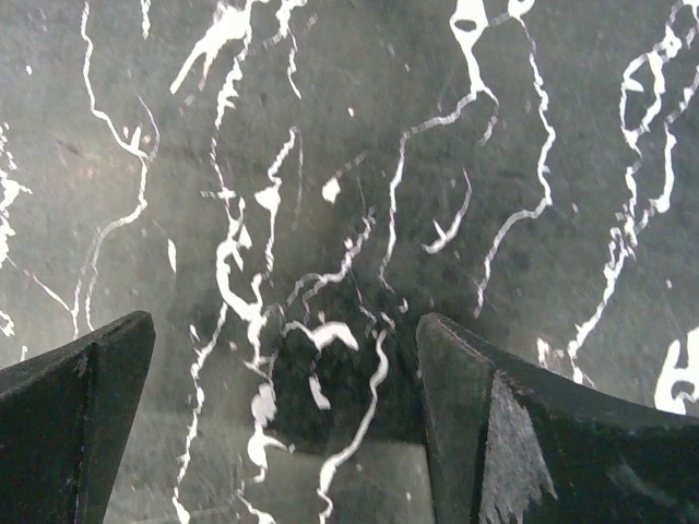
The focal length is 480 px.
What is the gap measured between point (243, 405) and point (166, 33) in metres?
0.131

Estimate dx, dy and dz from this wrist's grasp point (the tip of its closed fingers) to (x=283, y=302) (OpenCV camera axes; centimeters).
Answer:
(-0.1, -0.5, 1.1)

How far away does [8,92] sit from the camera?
6.35 inches

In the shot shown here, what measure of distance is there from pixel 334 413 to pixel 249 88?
112mm

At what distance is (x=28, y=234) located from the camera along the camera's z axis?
6.42 inches

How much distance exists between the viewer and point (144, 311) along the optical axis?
162 millimetres

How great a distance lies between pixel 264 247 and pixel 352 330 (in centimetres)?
4.0

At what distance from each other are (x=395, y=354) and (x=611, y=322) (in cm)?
6.7

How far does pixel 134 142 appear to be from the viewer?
15.9 cm

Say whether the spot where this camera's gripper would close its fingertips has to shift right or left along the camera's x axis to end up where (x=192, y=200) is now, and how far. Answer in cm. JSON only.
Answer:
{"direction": "left", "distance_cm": 3.3}

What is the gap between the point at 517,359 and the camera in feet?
0.348

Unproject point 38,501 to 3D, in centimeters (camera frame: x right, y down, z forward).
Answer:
(-5.6, 4.4, 8.0)

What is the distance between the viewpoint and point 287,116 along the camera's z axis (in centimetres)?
15.6

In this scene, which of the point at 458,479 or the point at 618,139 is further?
the point at 618,139

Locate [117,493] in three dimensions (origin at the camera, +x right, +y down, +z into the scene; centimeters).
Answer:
(-8.5, 8.5, 16.5)

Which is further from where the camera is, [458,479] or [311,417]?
[311,417]

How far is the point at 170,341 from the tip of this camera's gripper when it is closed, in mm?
45

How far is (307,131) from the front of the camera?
156mm

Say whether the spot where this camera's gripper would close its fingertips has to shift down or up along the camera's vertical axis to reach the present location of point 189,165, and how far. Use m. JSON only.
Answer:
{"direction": "up", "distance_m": 0.052}

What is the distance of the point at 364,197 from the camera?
0.510ft

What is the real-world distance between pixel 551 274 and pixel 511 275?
12mm

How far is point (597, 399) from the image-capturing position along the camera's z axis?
84 millimetres

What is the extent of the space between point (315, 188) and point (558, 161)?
0.076 metres

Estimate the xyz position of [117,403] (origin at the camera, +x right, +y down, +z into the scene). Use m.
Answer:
(-0.059, 0.036, 0.115)
